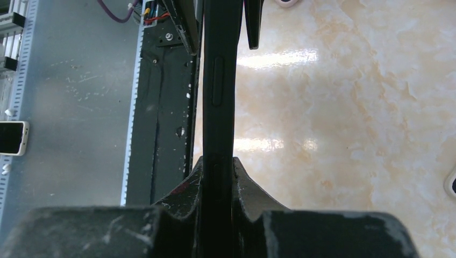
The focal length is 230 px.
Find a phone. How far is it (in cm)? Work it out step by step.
Pixel: (13, 128)
Edges: (14, 121), (14, 155)
Span in pixels = 155 − 121 = 34 px
True span ≈ 8.2 cm
Distance from the camera = focal length × true span ÷ span in pixels = 230 × 8.2 ÷ 34 = 55.5 cm
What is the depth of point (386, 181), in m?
0.293
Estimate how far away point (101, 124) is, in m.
0.466
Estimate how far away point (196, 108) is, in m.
0.406
